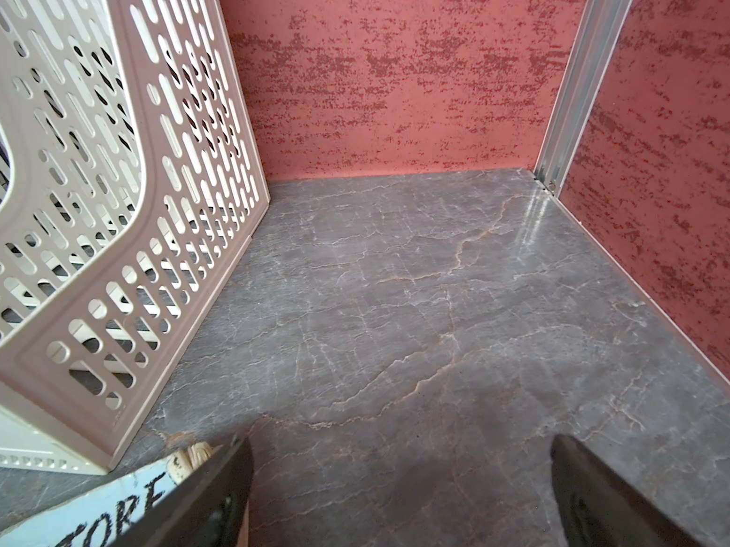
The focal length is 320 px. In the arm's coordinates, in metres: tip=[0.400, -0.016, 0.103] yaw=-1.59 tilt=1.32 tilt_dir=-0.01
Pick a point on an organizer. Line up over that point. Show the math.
Organizer: pixel (108, 198)
Going straight down, the gripper lands at: (399, 538)
Error right in the picture ≈ -0.303 m
Error up in the picture ≈ 0.255 m
Picture right, in the arm's axes = (cos(yaw), sin(yaw)) = (cos(-1.59), sin(-1.59)) = (-0.019, -1.000)
Picture up, in the arm's axes = (-sin(yaw), cos(yaw)) = (1.000, -0.019)
Move = error right * picture right + error up * picture up = -0.303 * (-0.019, -1.000) + 0.255 * (1.000, -0.019) = (0.261, 0.298) m
New position = tip + move = (0.400, -0.016) + (0.261, 0.298) = (0.661, 0.282) m
Length of the move = sqrt(0.261^2 + 0.298^2) = 0.396 m
Lined up already (within 0.02 m)? 0.396 >= 0.02, so no
